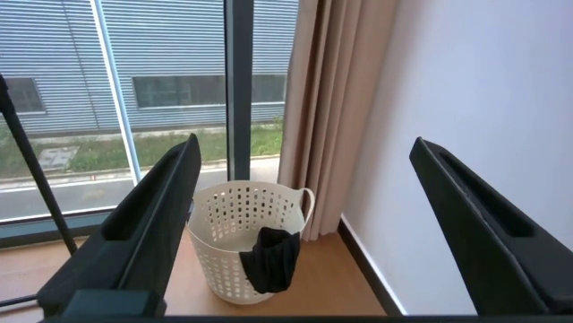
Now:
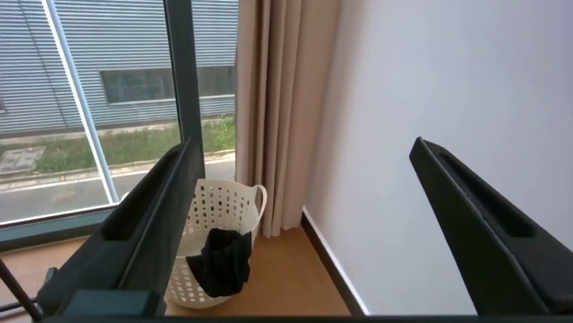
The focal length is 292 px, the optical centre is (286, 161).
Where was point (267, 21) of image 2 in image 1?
[328, 35]
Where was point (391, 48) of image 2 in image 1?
[451, 64]
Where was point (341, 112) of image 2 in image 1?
[390, 122]
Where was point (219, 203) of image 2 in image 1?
[262, 204]
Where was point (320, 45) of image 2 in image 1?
[373, 58]
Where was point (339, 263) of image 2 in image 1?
[378, 268]
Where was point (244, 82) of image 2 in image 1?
[298, 90]
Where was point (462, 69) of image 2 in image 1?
[530, 87]
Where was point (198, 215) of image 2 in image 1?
[241, 216]
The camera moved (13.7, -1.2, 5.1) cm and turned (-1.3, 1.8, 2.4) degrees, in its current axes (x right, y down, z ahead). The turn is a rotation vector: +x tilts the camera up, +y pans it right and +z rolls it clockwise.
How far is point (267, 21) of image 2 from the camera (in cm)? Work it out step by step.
Same point in image 1: (328, 35)
Lens distortion: small
With the camera's turn undone = (328, 35) rotated by (1.3, -1.8, -2.4) degrees = (314, 26)
Disparity in x = 314 - 267 = 47 px
Pixels from centre = 314 - 286 = 28 px
Depth = (focal length × move right - pixels from centre × move ahead) / disparity = (292 × 13.7 - 28 × 5.1) / 47 = (4000.4 - 142.8) / 47 = 3857.6 / 47 = 82.1 cm
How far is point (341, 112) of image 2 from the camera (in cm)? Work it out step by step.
Same point in image 1: (390, 122)
Lens distortion: small
With the camera's turn undone = (390, 122) rotated by (1.3, -1.8, -2.4) degrees = (378, 112)
Disparity in x = 378 - 341 = 37 px
Pixels from centre = 378 - 286 = 92 px
Depth = (focal length × move right - pixels from centre × move ahead) / disparity = (292 × 13.7 - 92 × 5.1) / 37 = (4000.4 - 469.2) / 37 = 3531.2 / 37 = 95.4 cm
